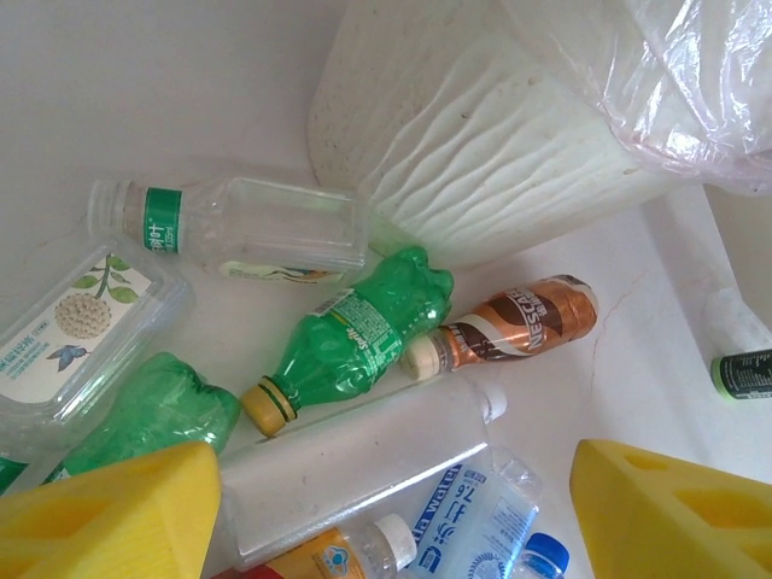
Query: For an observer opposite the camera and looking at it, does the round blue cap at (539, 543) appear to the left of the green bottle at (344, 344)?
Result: yes
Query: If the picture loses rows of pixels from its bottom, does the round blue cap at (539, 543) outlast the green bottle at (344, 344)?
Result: no
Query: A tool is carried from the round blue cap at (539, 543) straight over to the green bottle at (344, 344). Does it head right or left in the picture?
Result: left
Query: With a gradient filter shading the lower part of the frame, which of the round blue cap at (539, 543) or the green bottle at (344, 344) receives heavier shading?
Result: the round blue cap
